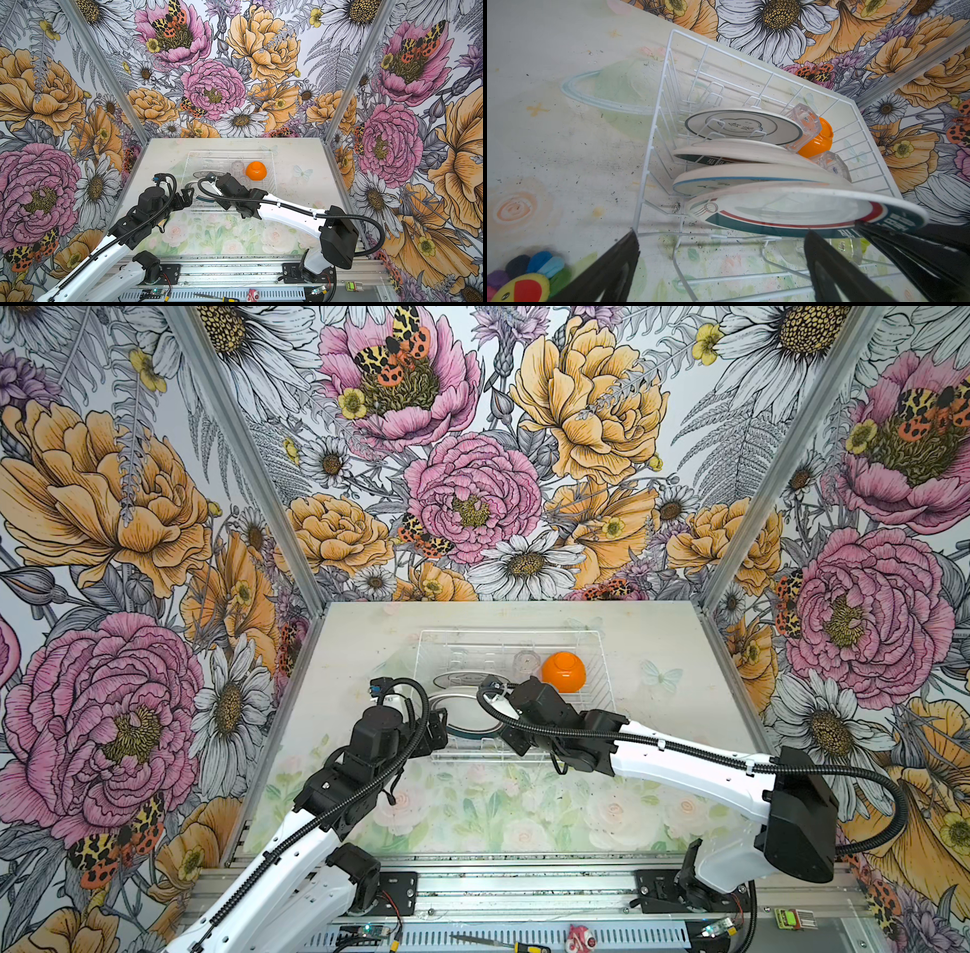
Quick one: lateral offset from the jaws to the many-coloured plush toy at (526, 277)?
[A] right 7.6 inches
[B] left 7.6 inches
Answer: B
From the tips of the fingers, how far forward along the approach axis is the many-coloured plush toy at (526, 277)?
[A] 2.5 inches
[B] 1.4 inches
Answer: B
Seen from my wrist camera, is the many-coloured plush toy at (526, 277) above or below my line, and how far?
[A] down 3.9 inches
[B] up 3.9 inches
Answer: A
